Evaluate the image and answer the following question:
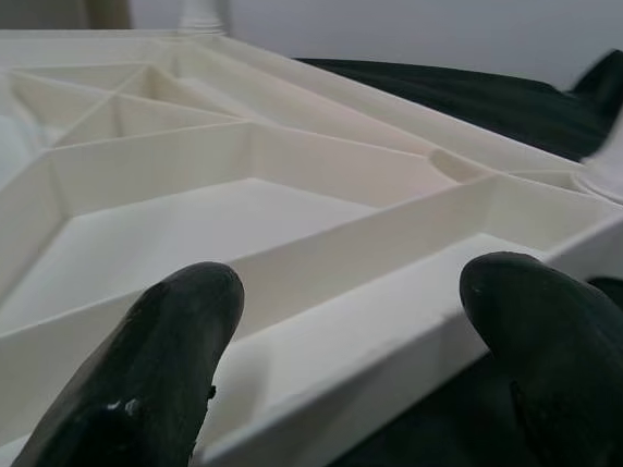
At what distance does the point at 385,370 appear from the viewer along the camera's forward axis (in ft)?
0.358

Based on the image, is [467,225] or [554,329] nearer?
[554,329]

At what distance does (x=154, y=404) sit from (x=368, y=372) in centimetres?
5.8

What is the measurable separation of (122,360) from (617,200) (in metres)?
0.197

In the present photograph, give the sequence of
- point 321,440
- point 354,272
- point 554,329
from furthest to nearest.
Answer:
point 354,272 > point 321,440 > point 554,329

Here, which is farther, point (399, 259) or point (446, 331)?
point (399, 259)

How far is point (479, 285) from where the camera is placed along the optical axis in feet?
0.303

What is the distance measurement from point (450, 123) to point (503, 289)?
0.559 feet

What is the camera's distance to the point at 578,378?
0.065 metres

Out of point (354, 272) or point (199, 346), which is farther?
point (354, 272)

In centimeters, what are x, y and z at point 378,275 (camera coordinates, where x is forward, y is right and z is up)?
(16.6, 2.5, -1.6)

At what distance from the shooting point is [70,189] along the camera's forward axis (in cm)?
18.7

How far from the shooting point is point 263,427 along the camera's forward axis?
9.0 cm

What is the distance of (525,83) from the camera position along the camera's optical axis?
446mm

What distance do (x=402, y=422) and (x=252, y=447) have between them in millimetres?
49

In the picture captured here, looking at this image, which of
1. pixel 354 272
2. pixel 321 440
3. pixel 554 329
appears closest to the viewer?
pixel 554 329

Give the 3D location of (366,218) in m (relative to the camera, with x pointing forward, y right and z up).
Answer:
(0.154, 0.019, 0.005)

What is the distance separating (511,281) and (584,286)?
0.041 feet

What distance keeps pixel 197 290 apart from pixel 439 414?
7.9 centimetres

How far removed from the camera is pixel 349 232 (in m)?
0.150

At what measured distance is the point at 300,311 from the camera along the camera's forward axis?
149 millimetres

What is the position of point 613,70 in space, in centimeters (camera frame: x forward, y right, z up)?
(42.1, 29.3, 15.9)

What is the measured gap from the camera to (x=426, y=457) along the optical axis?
11.1cm
